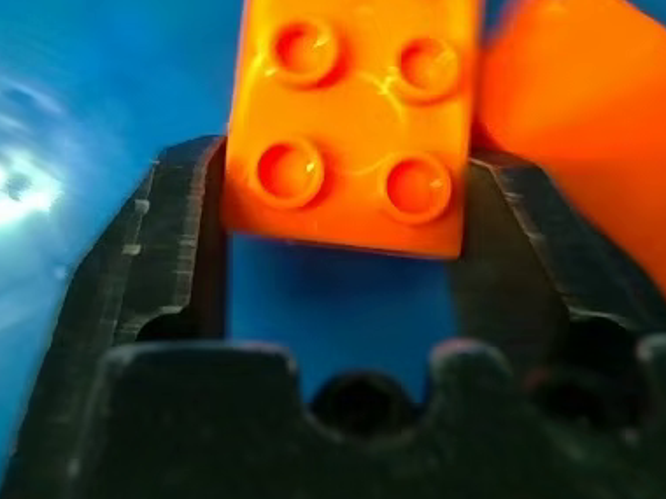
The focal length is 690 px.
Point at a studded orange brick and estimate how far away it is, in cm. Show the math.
Pixel: (349, 128)
Opposite edges: (245, 9), (476, 38)
Span in the image = √((476 - 245)² + (38 - 9)²) = 233 px
Physical span ≈ 3.3 cm
Depth = focal length · physical span / span in the image = 690 · 3.3 / 233 = 9.8 cm
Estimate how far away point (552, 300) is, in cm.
7.0
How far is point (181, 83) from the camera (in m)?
0.111
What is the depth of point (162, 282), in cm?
6.7
